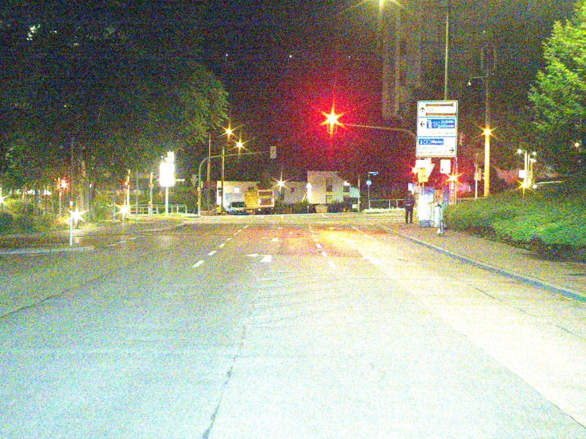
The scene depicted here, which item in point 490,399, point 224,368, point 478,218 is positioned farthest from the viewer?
point 478,218

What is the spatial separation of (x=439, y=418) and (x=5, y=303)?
10.7 metres

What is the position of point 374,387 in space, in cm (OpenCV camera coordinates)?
(64, 132, 1110)

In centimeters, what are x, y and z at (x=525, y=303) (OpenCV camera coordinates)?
(340, 123, 2051)

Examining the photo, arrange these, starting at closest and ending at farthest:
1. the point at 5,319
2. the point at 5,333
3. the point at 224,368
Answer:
the point at 224,368 → the point at 5,333 → the point at 5,319

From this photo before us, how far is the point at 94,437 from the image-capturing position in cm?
871

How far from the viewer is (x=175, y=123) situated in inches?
2403

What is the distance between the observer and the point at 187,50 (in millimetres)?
63694

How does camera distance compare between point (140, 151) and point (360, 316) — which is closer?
point (360, 316)

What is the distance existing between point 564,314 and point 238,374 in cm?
828

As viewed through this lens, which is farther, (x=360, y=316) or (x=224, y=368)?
(x=360, y=316)

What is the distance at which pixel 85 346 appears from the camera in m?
13.8

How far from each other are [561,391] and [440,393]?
1.06 metres

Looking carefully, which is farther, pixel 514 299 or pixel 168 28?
pixel 168 28

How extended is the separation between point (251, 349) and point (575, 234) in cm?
2579

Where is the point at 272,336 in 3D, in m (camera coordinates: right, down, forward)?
(-0.22, 1.26, 15.18)

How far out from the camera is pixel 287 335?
50.0 feet

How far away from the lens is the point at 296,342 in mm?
14583

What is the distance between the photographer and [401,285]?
24305 mm

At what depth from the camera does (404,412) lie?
32.2 ft

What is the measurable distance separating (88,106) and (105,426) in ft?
170

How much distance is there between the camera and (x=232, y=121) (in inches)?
2518

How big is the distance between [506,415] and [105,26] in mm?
52470
